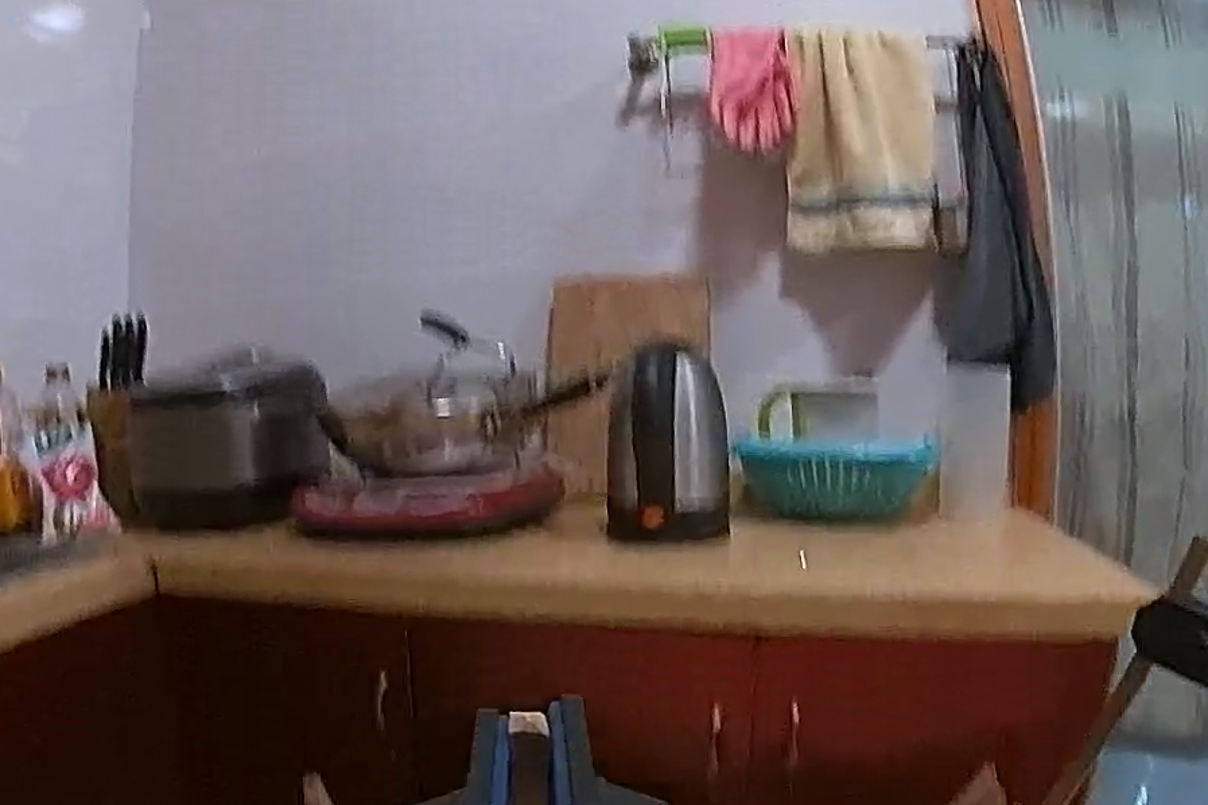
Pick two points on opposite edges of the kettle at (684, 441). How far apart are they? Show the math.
True size ≈ 14.0 cm
Edge pixels: (609, 441), (727, 441)
Size in the image = 727 - 609 = 118 px
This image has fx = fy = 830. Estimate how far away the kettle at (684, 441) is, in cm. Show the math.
Distance = focal length * true size / size in the image = 830 * 14.0 / 118 = 98.5 cm
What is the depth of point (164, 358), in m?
1.583
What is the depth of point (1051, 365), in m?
1.014
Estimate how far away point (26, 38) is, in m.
1.203
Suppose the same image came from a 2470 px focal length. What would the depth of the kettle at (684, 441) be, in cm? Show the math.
Distance = focal length * true size / size in the image = 2470 * 14.0 / 118 = 293.1 cm
